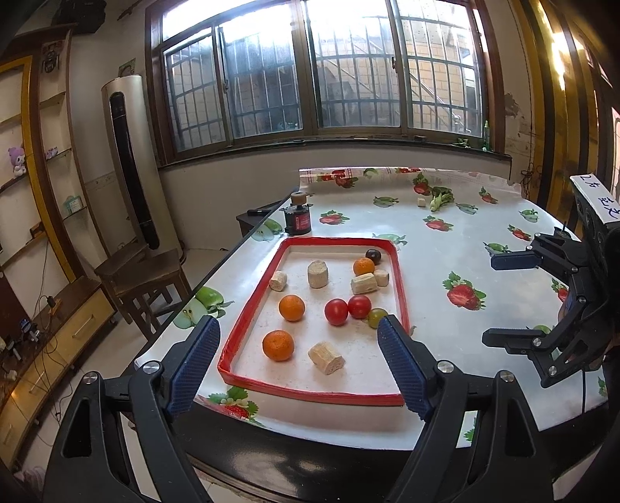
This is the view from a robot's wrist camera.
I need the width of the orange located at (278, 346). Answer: 35 mm
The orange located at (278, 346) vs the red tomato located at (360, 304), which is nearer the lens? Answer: The orange
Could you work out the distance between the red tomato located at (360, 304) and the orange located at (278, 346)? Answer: 118 mm
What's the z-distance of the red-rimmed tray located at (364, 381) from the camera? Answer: 224 mm
